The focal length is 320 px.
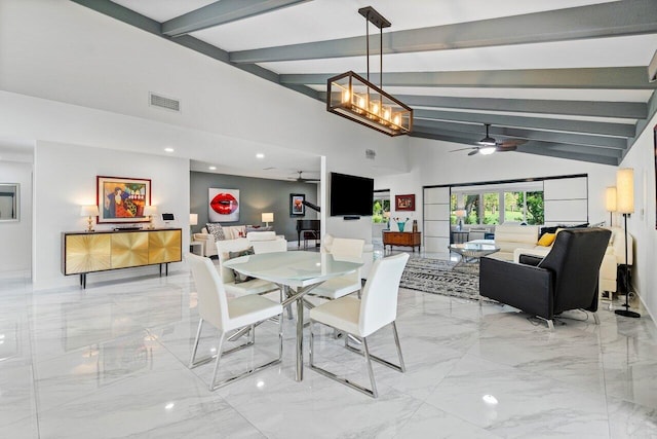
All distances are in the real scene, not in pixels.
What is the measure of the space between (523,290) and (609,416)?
1600mm

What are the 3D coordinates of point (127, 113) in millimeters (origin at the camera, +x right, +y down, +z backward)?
(-2236, -1178, -3510)

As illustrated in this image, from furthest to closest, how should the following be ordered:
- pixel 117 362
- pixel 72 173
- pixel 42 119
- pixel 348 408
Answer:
pixel 72 173
pixel 42 119
pixel 117 362
pixel 348 408

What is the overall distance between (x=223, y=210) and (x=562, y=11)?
8.71m

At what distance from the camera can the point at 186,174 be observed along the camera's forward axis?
6.51 m

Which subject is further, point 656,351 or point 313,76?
point 313,76

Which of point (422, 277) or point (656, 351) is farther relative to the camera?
point (422, 277)

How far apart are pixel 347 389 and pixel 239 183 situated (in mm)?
8618

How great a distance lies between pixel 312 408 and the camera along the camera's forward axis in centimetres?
189

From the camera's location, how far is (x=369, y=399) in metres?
1.98

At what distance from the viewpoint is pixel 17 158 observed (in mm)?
6098

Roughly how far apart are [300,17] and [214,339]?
3180 mm

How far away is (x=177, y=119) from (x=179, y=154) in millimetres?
2326

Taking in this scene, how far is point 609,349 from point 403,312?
182cm

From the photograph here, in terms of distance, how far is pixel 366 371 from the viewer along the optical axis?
2336 millimetres

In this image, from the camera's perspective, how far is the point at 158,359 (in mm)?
2529

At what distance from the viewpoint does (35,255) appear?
4875 millimetres

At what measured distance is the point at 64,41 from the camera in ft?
10.1

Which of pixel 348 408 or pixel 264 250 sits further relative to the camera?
pixel 264 250

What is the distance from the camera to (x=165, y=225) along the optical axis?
6352 millimetres

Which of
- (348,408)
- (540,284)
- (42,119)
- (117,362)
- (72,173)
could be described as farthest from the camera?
(72,173)

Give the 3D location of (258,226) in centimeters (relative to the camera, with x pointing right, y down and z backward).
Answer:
(-223, 23, -1001)

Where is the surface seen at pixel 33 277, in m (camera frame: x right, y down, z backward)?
(-4.54, 0.88, -4.84)
